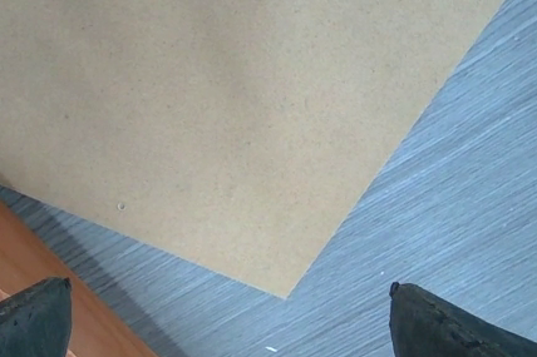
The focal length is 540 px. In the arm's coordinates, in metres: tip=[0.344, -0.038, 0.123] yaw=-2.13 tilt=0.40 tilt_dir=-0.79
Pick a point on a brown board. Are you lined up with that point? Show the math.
Brown board: at (173, 70)
Going straight down, the gripper lands at: (209, 154)
Gap right in the picture ≈ -0.013 m
Gap up in the picture ≈ 0.038 m
Picture right, in the arm's axes = (cos(yaw), sin(yaw)) = (cos(-2.13), sin(-2.13)) = (-0.531, -0.848)
Picture up, in the arm's axes = (-sin(yaw), cos(yaw)) = (0.848, -0.531)
Move = gap right × picture right + gap up × picture up = -0.013 × (-0.531, -0.848) + 0.038 × (0.848, -0.531) = (0.039, -0.009) m
Goal = tip + move = (0.344, -0.038) + (0.039, -0.009) = (0.383, -0.047) m
Length of the move = √(0.039² + (-0.009)²) = 0.040 m
Lined up (within 0.02 m)? 0.040 ≥ 0.02, so no
